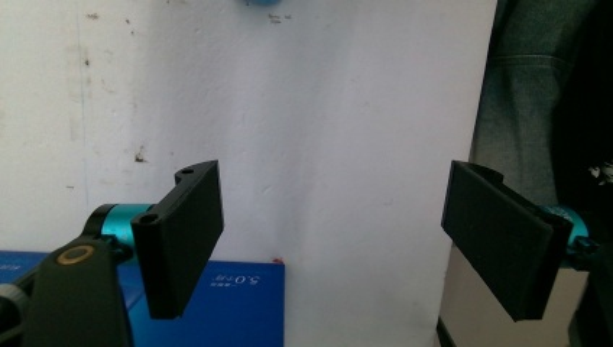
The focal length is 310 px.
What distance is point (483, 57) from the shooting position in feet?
0.775

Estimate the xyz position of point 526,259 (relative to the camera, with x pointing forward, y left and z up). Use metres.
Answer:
(0.070, -0.050, -0.019)

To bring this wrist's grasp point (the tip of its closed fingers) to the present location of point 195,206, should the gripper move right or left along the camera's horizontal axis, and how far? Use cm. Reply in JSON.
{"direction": "left", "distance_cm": 4.0}

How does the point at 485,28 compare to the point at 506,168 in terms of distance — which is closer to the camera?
the point at 485,28

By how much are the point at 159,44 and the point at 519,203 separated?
0.774 ft

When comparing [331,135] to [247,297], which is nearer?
[247,297]

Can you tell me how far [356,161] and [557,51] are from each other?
280 millimetres

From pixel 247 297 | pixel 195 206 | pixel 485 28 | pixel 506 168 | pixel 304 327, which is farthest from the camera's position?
pixel 506 168

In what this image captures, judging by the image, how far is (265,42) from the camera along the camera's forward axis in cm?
22.6

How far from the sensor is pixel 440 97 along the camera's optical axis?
0.241m

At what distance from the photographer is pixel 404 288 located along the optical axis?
0.892ft

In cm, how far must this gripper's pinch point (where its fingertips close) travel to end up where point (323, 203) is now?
14.0

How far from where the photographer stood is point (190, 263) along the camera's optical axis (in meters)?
0.081

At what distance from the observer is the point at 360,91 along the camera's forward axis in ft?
0.776

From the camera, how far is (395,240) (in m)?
0.262

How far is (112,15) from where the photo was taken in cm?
21.6

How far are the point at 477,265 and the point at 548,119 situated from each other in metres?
0.354

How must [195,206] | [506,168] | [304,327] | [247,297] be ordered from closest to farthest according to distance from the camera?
1. [195,206]
2. [247,297]
3. [304,327]
4. [506,168]

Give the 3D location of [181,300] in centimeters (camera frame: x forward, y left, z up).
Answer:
(7.6, 3.0, -3.1)

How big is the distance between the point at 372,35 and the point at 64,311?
234mm

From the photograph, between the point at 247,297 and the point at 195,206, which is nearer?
the point at 195,206

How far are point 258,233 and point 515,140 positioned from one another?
0.308 metres

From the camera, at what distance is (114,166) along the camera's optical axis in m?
0.237

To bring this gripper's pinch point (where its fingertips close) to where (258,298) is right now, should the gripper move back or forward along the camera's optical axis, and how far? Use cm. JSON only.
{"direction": "forward", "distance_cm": 9.7}

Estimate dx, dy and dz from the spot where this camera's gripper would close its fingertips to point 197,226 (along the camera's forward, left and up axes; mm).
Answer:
(-28, 40, -7)

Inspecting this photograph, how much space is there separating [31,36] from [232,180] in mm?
169

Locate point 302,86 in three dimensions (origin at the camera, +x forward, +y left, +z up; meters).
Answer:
(0.233, 0.003, 0.065)
